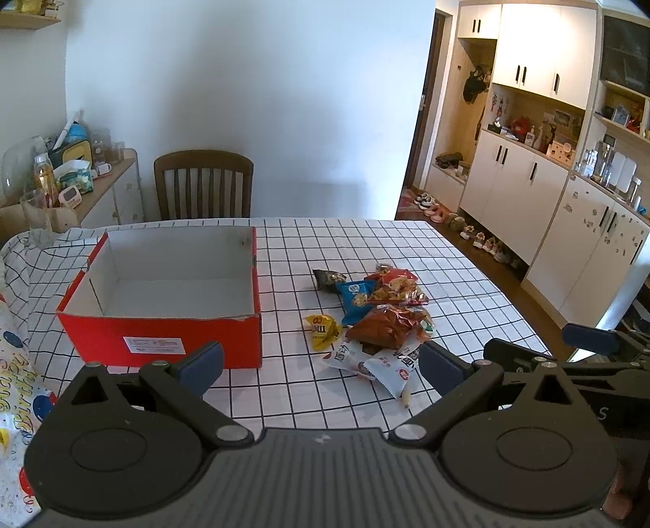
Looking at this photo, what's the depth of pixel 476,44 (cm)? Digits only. 208.5
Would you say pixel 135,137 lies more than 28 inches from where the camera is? Yes
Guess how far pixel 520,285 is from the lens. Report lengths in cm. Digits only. 198.9
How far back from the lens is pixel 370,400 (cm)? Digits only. 37.3
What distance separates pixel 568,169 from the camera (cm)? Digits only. 146.1
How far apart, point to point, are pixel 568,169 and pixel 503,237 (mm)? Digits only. 830
